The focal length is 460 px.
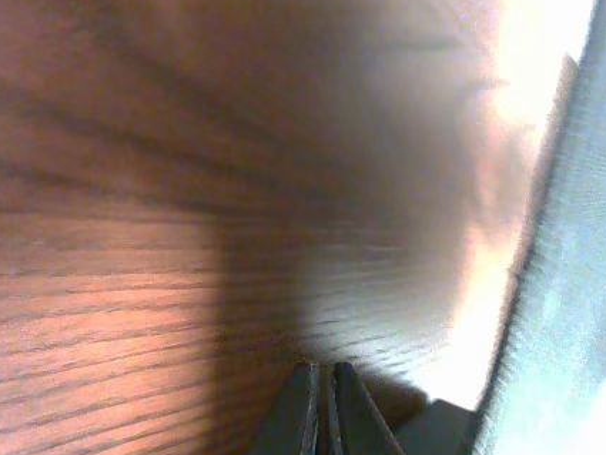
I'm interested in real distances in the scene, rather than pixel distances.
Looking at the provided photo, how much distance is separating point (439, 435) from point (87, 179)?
0.759 ft

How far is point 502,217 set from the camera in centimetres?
34.1

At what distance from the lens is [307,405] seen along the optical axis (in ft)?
0.237

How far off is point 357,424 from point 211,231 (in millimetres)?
89

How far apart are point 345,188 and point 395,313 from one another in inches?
3.23

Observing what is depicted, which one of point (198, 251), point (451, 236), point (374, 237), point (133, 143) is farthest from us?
point (451, 236)

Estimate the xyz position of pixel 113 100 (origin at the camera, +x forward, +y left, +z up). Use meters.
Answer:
(0.116, 0.047, 0.031)

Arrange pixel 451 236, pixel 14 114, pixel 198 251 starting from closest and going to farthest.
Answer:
pixel 14 114
pixel 198 251
pixel 451 236

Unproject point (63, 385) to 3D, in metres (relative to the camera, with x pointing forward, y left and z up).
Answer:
(0.117, 0.060, -0.039)

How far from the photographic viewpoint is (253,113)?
0.149 metres

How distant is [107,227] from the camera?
119 millimetres

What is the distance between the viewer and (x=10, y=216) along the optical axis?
103 mm

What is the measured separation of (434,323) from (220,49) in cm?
20.5

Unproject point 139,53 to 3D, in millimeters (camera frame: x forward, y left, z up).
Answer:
(118, 42, 44)

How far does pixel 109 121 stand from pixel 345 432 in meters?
0.092

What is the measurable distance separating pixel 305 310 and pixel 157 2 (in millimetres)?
118

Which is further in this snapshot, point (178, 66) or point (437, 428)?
point (437, 428)

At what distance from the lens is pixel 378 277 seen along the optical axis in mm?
221

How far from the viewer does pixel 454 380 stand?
315 millimetres

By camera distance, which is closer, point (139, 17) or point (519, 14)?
point (139, 17)

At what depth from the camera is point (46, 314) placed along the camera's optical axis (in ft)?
0.365

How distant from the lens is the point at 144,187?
4.93 inches

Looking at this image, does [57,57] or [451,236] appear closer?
[57,57]
